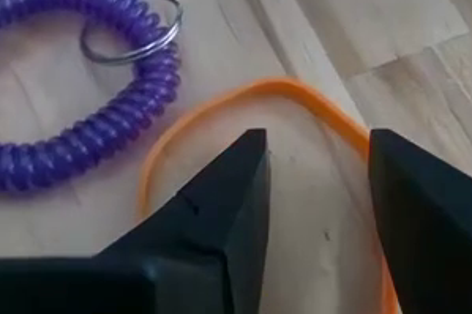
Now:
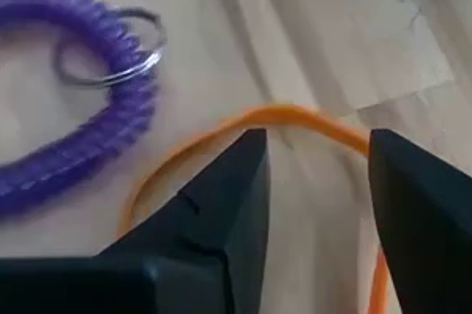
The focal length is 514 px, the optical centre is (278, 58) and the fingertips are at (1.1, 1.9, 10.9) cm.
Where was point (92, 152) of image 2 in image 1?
[123, 123]
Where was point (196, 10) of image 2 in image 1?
out of view
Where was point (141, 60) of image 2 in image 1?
[162, 35]
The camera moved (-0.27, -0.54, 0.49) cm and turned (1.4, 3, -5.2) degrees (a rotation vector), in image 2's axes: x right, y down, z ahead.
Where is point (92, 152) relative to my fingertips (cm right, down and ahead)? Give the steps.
In image 1: (123, 123)
Lens distortion: small
Corrected for the turn = (123, 123) rotated by (-1.4, -3, 5.2) degrees = (87, 121)
Shift in y = 121 - 152 = -31 px
Pixels from centre = 121 - 58 = 63 px
Depth = (focal length × move down - pixels from centre × move ahead) / shift = (514 × (-0.54) - 63 × 0.49) / (-31) = (-277.56 - 30.87) / (-31) = -308.43 / (-31) = 9.9 cm
Right of the camera = (x - centre x) × depth / focal length = (92 - 278) × 9.9 / 514 = -3.6 cm
Down from the camera = (y - centre y) × depth / focal length = (152 - 58) × 9.9 / 514 = 1.8 cm
From the fingertips = (right, down, depth) - fingertips = (-3.6, 1.8, 9.9) - (1.1, 1.9, 10.9) = (-4.7, -0.1, -1.0) cm
Would the fingertips close on that exact spot? maybe
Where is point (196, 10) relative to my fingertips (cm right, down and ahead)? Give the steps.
In image 1: out of view, so can't triangulate
Depth by eye ≈ 12.5 cm
Right of the camera = (x - centre x) × depth / focal length = (196 - 278) × 12.5 / 514 = -2.0 cm
Down from the camera = (y - centre y) × depth / focal length = (10 - 58) × 12.5 / 514 = -1.2 cm
From the fingertips = (right, down, depth) - fingertips = (-2.0, -1.2, 12.5) - (1.1, 1.9, 10.9) = (-3.1, -3.1, 1.6) cm
Would the fingertips close on that exact spot? no
